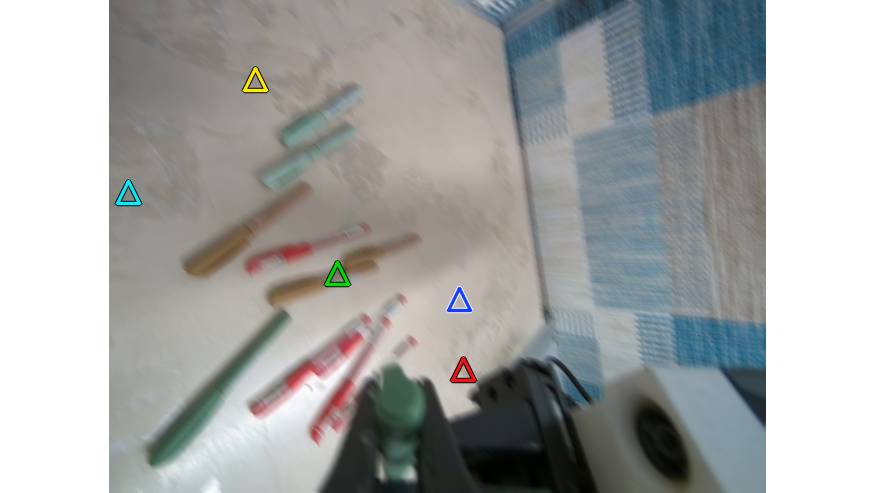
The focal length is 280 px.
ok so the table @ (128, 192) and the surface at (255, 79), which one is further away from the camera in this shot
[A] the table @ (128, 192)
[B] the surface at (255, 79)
[B]
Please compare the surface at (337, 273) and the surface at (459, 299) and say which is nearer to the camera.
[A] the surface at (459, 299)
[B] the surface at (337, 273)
[B]
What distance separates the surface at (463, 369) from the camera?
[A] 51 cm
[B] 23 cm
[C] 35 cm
[A]
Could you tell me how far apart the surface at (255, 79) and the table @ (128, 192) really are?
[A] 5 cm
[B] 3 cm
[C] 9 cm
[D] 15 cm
[D]
